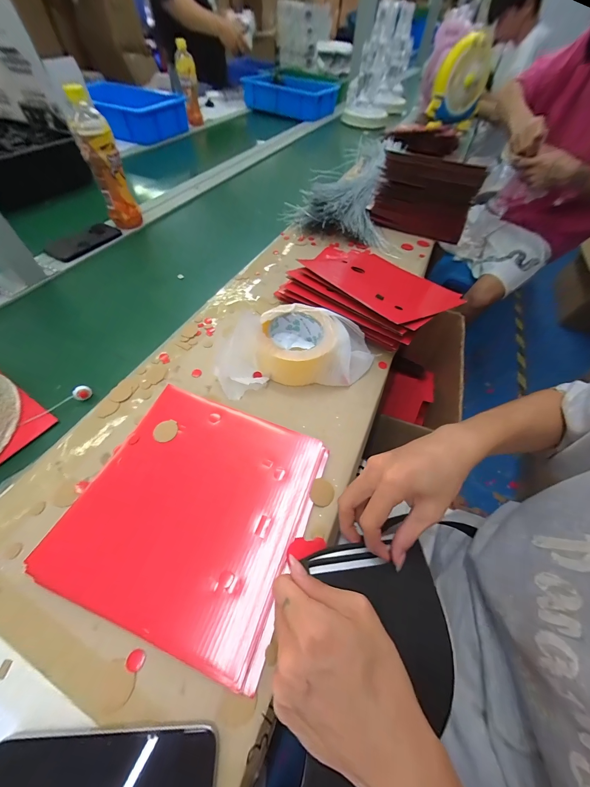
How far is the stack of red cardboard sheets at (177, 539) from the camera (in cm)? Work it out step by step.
Edge pixels: (26, 559), (258, 686)
Actual size ≈ 28.6 cm
Size in the image = sqrt((258 - 26)^2 + (686 - 559)^2) = 264 px
Focal length ≈ 270 px
Depth = focal length * actual size / size in the image = 270 * 28.6 / 264 = 29.2 cm
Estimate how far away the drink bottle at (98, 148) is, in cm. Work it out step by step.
Edge pixels: (69, 82), (135, 228)
Actual size ≈ 33.1 cm
Size in the image = sqrt((135 - 69)^2 + (228 - 82)^2) = 160 px
Depth = focal length * actual size / size in the image = 270 * 33.1 / 160 = 55.9 cm
